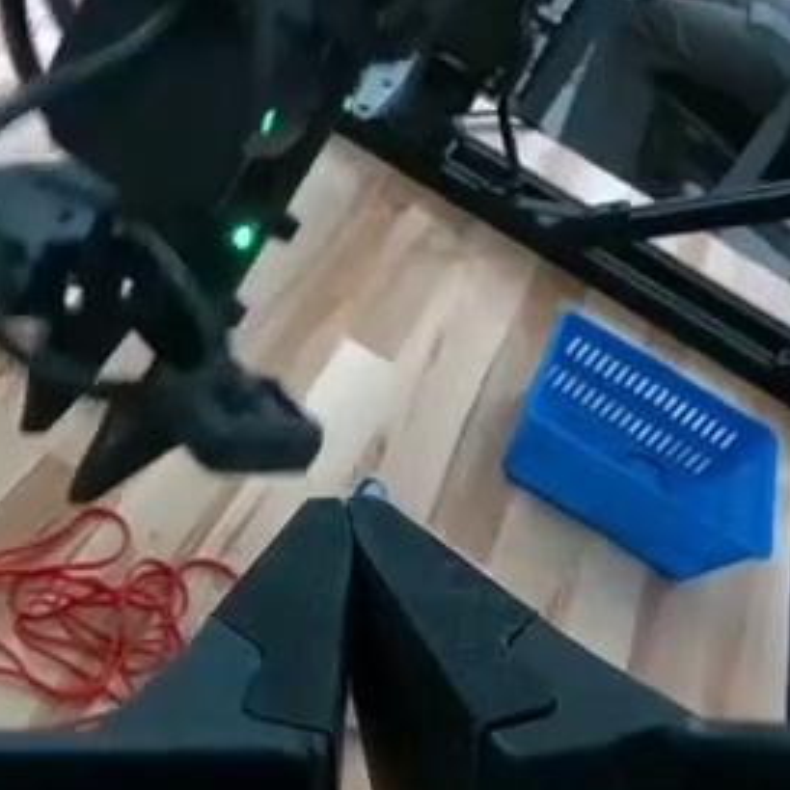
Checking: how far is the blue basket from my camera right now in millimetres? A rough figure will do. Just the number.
610
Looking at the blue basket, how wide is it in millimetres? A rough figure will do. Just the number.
164
